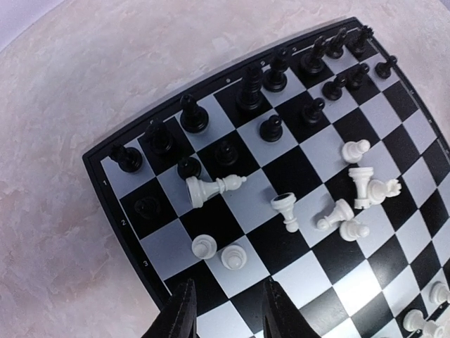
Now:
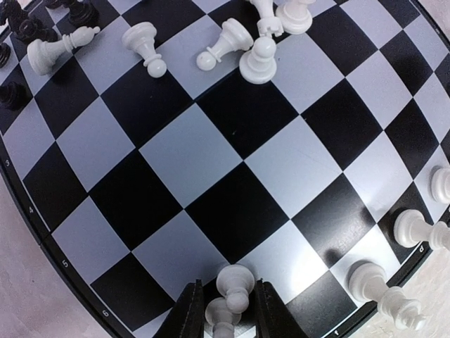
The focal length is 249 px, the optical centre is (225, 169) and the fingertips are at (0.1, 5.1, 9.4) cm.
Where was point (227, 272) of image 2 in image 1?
out of view
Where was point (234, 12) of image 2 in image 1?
[339, 181]
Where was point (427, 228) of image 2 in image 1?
[422, 322]
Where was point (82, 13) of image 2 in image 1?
[231, 160]
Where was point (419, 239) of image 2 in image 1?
[417, 327]
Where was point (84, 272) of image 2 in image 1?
out of view
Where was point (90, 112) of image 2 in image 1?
[236, 245]
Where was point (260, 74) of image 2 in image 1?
[352, 238]
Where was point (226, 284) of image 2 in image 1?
out of view
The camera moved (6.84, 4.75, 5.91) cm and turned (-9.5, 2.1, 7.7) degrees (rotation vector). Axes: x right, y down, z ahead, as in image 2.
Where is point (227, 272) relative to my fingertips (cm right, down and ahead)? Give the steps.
Match in image 1: out of view, so can't triangulate
Estimated depth ≈ 9.5 cm
Right of the camera ≈ 0.1 cm
Down from the camera ≈ 4.2 cm
From the fingertips = (right, down, depth) - fingertips = (0.1, 4.2, 9.5) - (0.1, 5.1, 9.4) = (0.0, -0.9, 0.1) cm
Is that point where the fingertips would close? yes
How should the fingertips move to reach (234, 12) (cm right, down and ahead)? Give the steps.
Match in image 1: (339, 181)
Lens distortion: too large to triangulate
Estimated depth ≈ 10.3 cm
Right of the camera ≈ 0.4 cm
Down from the camera ≈ -7.5 cm
From the fingertips = (right, down, depth) - fingertips = (0.4, -7.5, 10.3) - (0.1, 5.1, 9.4) = (0.3, -12.6, 0.9) cm
Is that point where the fingertips would close? no
